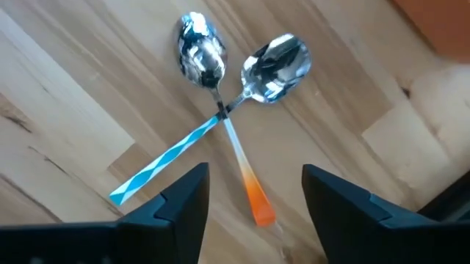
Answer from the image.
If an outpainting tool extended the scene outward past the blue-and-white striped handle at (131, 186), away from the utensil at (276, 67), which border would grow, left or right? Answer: left
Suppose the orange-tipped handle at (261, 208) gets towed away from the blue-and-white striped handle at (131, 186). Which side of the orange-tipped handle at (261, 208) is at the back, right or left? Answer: left
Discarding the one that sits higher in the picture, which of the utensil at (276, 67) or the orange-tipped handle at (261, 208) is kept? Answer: the orange-tipped handle
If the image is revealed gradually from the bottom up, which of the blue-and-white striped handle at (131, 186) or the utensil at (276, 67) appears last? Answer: the utensil
